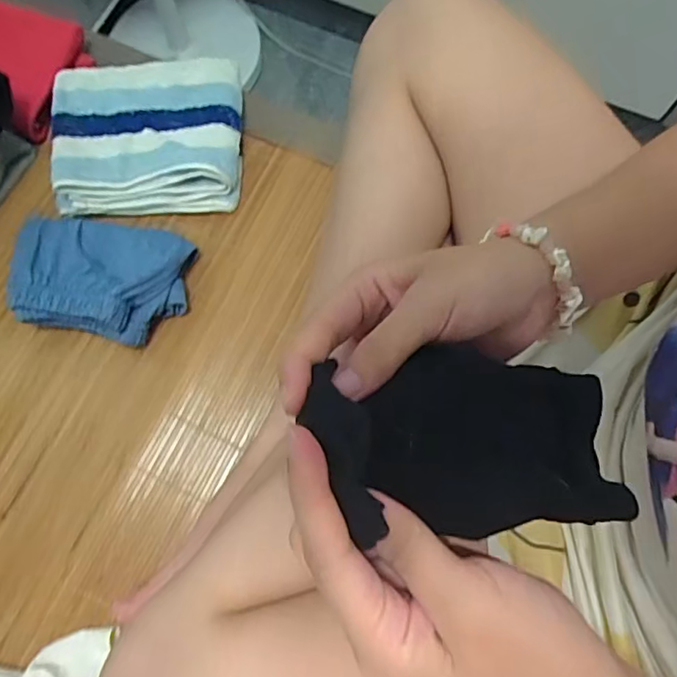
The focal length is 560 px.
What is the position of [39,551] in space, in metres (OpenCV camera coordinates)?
(-0.246, 0.175, 0.457)

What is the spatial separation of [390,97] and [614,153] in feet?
0.611

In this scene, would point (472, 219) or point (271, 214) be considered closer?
point (472, 219)

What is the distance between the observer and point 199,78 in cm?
54.3

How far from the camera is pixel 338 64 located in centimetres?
116.7

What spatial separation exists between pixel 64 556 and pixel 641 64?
106.2cm

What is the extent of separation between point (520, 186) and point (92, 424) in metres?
0.415

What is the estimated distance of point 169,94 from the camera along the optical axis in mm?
537

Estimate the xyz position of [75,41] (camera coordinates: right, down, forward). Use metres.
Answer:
(-0.263, -0.298, 0.558)

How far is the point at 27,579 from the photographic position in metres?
0.451

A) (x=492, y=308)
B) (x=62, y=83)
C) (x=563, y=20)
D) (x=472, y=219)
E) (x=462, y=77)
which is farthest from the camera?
(x=563, y=20)

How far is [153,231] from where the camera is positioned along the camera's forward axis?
51.8cm

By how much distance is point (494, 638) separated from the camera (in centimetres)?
17.2

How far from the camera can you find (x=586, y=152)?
443 millimetres

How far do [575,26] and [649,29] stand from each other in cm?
12.3

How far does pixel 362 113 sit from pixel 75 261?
0.273 meters

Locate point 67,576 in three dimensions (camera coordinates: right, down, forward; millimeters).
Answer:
(-222, 194, 455)

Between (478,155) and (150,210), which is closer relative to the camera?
(478,155)

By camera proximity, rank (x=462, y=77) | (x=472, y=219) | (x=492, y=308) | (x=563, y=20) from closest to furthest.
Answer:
(x=492, y=308), (x=462, y=77), (x=472, y=219), (x=563, y=20)

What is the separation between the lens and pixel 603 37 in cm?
86.8

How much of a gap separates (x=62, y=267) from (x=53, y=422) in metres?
0.135

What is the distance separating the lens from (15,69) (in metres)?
0.589

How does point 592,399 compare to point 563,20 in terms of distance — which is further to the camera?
point 563,20
